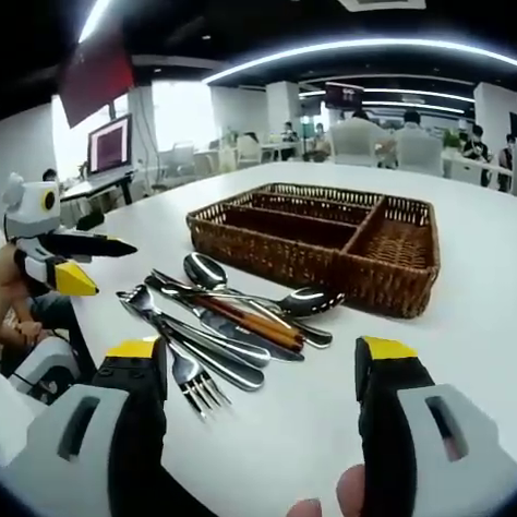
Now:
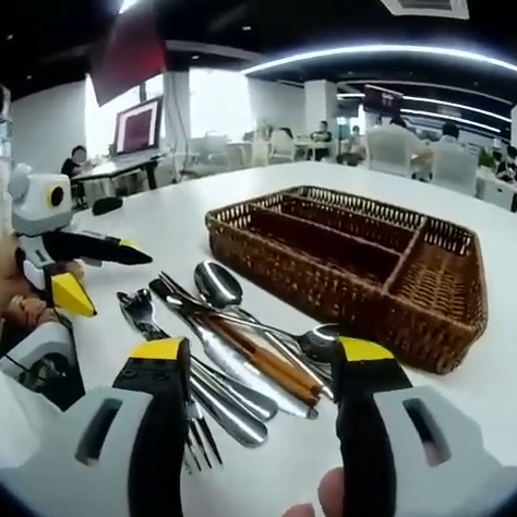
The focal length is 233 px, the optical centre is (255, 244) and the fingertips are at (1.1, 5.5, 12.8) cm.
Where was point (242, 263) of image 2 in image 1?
[223, 253]
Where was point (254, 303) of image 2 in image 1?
[237, 281]
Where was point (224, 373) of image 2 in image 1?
[220, 336]
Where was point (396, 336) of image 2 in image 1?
[361, 291]
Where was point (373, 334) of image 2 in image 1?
[342, 292]
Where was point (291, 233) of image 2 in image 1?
[263, 223]
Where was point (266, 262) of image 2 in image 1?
[243, 249]
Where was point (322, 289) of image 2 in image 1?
[292, 263]
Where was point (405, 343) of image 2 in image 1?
[369, 295]
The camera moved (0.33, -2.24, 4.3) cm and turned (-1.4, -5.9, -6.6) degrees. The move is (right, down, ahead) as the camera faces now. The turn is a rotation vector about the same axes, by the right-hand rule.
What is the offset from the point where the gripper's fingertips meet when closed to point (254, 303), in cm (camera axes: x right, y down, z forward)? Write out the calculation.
In image 1: (237, 281)
Lens distortion: small
Corrected for the turn = (237, 281) rotated by (1.4, 5.9, 6.6) degrees = (257, 274)
Disparity in y = 274 - 303 = -29 px
Pixels from centre = 274 - 244 = 30 px
Depth = (focal length * move down - pixels from centre * move ahead) / disparity = (233 * (-2.24) - 30 * 4.3) / (-29) = (-521.92 - 129) / (-29) = -650.92 / (-29) = 22.4 cm
Right of the camera ≈ -0.1 cm
Down from the camera ≈ 5.9 cm
Offset = (right, down, depth) - fingertips = (-0.1, 5.9, 22.4) - (1.1, 5.5, 12.8) = (-1.2, 0.4, 9.6) cm
Between the fingers? no
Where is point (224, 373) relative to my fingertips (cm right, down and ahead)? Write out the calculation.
In image 1: (220, 336)
Lens distortion: too large to triangulate
Depth ≈ 15.4 cm
Right of the camera ≈ -2.3 cm
Down from the camera ≈ 9.7 cm
Offset = (right, down, depth) - fingertips = (-2.3, 9.7, 15.4) - (1.1, 5.5, 12.8) = (-3.4, 4.2, 2.6) cm
Between the fingers? no
